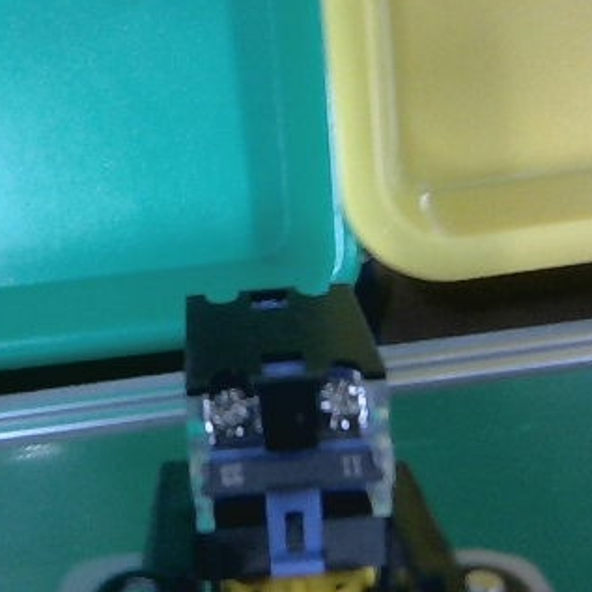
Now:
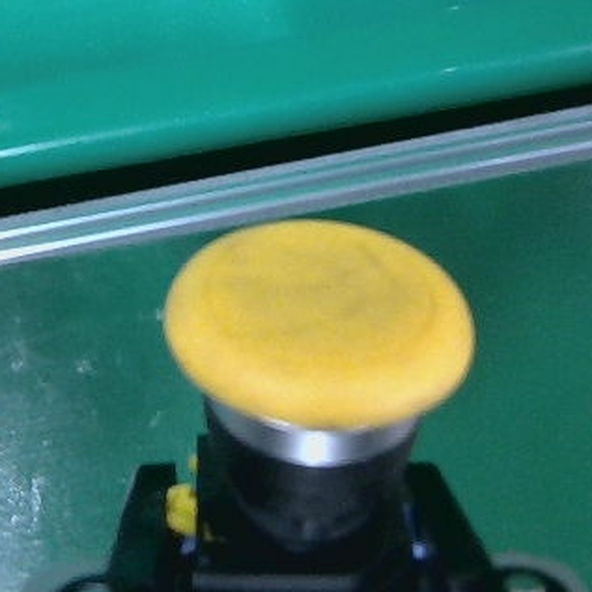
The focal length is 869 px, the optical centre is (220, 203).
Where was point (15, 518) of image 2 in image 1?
out of view
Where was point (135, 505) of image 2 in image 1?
on the gripper
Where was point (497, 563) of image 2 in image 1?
on the gripper
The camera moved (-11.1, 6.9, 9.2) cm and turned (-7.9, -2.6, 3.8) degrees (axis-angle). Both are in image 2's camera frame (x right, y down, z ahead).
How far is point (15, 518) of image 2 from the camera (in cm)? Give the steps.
Same point in image 1: out of view, so can't triangulate
Estimated depth ≈ 19.5 cm
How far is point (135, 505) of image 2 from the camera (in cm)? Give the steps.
Same point in image 1: it moves with the camera, so can't triangulate
Estimated depth ≈ 13.7 cm
